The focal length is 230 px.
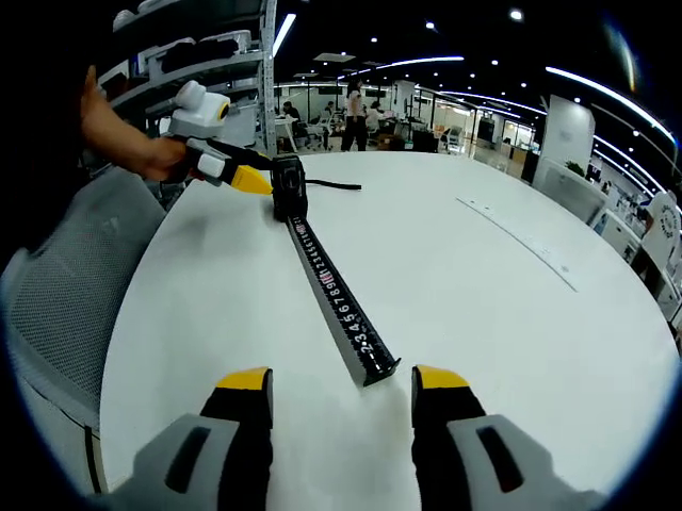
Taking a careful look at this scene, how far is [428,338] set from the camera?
0.17 metres

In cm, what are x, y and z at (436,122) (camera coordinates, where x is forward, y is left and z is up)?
(475.5, -239.2, 371.3)

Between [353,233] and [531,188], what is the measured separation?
32.34 inches

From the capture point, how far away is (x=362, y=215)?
0.32 metres

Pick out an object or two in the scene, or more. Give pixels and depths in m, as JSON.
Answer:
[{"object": "blade", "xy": [330, 293], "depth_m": 0.188}]

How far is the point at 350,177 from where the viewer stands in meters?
0.47

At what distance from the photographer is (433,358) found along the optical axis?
15.1 centimetres

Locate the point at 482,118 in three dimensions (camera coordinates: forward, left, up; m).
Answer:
(4.516, -3.855, 4.100)

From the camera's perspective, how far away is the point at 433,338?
166 mm

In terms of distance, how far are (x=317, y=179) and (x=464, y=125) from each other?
21.343 ft

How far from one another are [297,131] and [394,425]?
499.1cm

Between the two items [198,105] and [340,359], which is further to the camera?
[198,105]

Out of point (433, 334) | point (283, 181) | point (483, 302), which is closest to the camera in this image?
point (433, 334)

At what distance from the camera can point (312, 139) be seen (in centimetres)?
423.4

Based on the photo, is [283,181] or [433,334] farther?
[283,181]

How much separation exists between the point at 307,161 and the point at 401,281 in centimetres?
50.6

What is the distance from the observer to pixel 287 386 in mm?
133

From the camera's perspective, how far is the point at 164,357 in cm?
13.3
